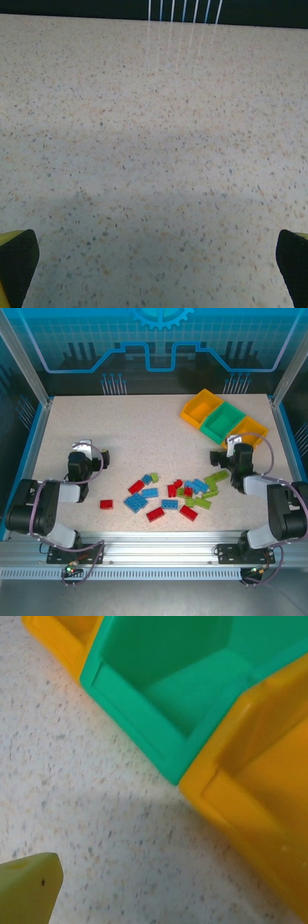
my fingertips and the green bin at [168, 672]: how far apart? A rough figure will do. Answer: 199 mm
